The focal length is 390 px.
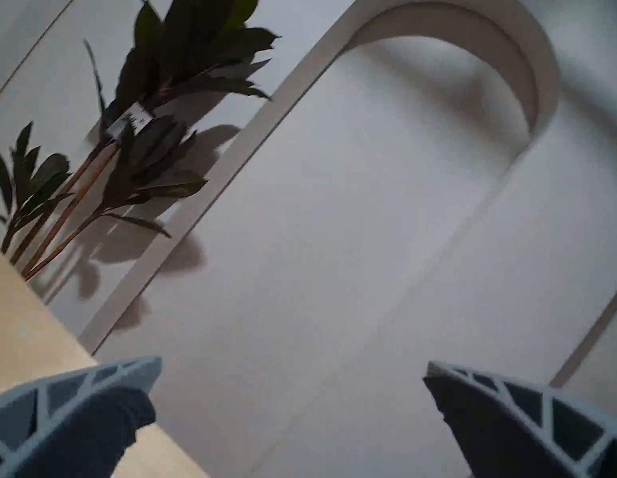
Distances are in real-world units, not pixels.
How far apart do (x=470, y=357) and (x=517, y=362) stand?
0.482 ft

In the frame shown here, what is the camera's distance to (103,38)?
1.687 meters

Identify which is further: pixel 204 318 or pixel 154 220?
pixel 204 318

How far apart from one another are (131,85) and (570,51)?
4.799 feet

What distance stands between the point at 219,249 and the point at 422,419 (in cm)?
92.9

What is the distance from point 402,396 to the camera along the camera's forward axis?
1165mm

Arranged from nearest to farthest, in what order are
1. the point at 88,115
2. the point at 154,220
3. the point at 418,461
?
the point at 418,461 < the point at 154,220 < the point at 88,115

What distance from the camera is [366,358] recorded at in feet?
3.918

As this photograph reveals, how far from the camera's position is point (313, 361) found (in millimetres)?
1390

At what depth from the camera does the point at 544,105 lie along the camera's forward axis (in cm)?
134.5

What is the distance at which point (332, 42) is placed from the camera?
1423mm

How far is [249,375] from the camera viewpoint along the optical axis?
1.411m

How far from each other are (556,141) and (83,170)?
1532 mm

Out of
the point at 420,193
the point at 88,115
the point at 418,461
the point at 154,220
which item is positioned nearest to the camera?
the point at 418,461

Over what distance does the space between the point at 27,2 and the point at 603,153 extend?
8.084 ft

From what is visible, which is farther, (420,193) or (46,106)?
(46,106)

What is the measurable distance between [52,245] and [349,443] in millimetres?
1225

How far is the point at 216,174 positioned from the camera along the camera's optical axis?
54.34 inches

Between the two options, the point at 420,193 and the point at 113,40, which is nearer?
the point at 420,193

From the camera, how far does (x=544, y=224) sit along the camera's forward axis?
118.7cm

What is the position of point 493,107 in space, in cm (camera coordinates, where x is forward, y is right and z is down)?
(143.9, 70.2, -49.9)

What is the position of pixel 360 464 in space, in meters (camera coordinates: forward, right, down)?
(1.150, 0.167, 0.700)

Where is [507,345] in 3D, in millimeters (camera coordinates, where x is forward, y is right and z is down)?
(1152, 612, 325)
